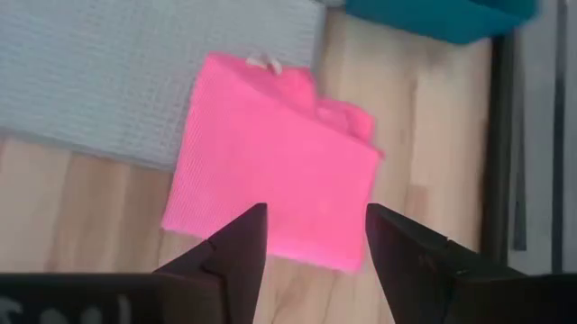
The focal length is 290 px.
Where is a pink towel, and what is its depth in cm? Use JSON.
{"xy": [274, 194], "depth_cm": 26.1}
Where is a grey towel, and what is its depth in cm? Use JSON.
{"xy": [154, 73], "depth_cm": 24.8}
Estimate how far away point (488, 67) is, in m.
0.342
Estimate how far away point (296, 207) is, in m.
0.264
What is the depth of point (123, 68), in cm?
24.2
